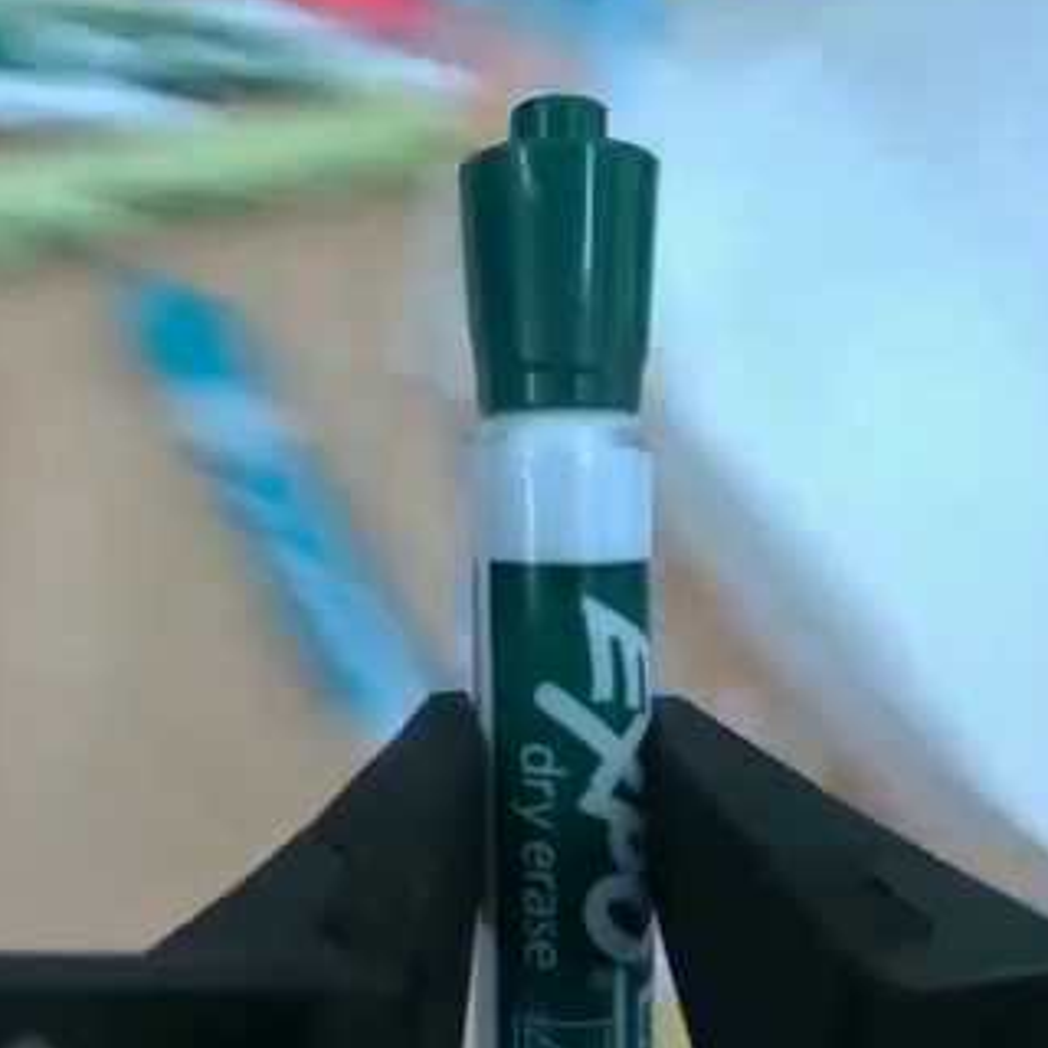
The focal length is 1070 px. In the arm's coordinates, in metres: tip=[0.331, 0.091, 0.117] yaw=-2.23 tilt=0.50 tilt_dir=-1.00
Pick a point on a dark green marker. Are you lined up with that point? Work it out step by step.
Dark green marker: at (558, 447)
Where the gripper would land: (561, 728)
Gap right in the image ≈ -0.006 m
Gap up in the image ≈ 0.024 m
Image right, in the arm's axes = (cos(yaw), sin(yaw)) = (cos(-2.23), sin(-2.23)) = (-0.612, -0.790)
Image up, in the arm's axes = (-sin(yaw), cos(yaw)) = (0.790, -0.612)
Move = gap right × image right + gap up × image up = -0.006 × (-0.612, -0.790) + 0.024 × (0.790, -0.612) = (0.023, -0.010) m
New position = tip + move = (0.331, 0.091) + (0.023, -0.010) = (0.354, 0.081) m
Length of the move = √(0.023² + (-0.010)²) = 0.025 m
Lined up (within 0.02 m)? 0.025 ≥ 0.02, so no
